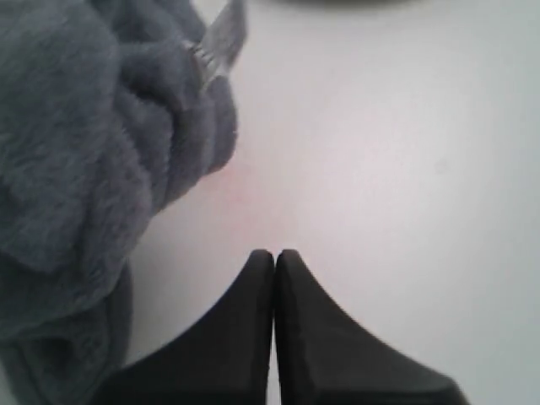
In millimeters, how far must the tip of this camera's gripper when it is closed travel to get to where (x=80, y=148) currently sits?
87

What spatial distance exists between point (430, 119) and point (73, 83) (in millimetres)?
167

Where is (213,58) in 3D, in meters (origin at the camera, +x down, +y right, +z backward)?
(-0.055, -0.024, -0.181)

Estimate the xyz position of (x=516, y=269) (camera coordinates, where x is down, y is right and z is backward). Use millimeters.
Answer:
(43, 128, -216)

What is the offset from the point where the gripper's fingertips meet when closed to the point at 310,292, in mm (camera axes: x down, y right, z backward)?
(-11, 7, 30)

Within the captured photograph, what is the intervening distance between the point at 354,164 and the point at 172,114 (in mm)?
94

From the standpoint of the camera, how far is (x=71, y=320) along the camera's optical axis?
17.2 centimetres

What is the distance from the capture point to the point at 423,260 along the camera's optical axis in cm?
21.3

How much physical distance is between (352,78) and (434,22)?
0.052 m

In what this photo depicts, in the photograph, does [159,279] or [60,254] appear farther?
[159,279]

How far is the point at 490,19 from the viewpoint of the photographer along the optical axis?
219mm

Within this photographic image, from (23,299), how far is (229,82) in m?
0.130

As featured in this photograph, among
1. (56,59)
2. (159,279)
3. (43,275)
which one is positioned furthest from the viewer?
(159,279)

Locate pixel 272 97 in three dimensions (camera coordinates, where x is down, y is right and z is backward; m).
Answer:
(-0.045, 0.002, -0.210)

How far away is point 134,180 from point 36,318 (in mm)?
65

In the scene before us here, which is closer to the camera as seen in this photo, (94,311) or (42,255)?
(42,255)

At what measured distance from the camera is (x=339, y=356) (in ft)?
0.210

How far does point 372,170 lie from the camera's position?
0.213 metres

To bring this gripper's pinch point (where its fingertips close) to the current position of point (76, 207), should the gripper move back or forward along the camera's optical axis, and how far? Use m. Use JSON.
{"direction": "forward", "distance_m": 0.032}

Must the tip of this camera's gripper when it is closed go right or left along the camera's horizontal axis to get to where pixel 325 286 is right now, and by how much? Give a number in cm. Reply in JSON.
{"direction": "right", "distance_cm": 2.7}

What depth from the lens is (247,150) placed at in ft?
0.685

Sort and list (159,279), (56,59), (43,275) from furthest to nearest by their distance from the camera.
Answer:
1. (159,279)
2. (43,275)
3. (56,59)

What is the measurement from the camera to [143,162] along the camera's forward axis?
0.556 feet

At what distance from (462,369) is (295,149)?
0.140m

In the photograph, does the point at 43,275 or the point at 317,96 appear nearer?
the point at 43,275

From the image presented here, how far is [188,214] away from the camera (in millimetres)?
206

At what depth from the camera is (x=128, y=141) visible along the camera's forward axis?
0.165 metres
